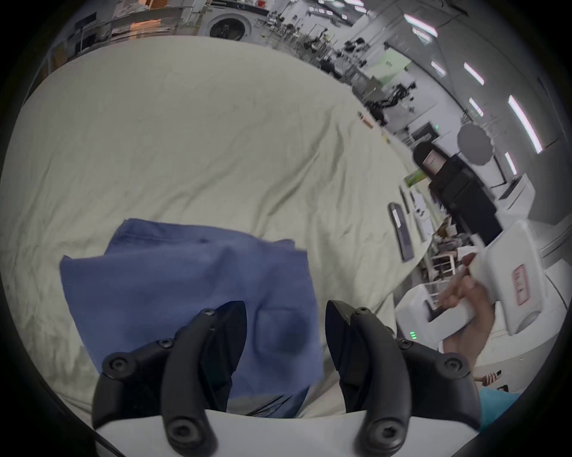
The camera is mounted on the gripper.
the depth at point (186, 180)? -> about 16.8 cm
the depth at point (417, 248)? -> about 44.2 cm
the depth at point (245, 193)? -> about 20.2 cm
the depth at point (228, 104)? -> about 23.7 cm
